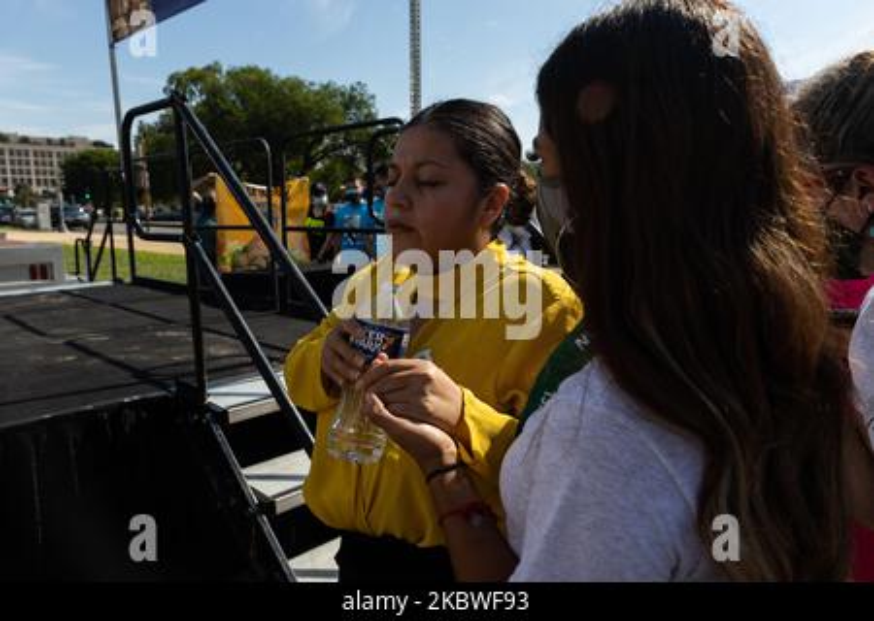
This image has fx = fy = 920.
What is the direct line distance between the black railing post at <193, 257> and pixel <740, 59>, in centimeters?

172.6

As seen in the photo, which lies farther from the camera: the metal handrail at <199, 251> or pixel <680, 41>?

metal handrail at <199, 251>

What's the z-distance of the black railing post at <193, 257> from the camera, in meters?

2.512

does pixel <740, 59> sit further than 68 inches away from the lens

no

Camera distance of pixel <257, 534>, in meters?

2.344

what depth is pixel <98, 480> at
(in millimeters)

2322

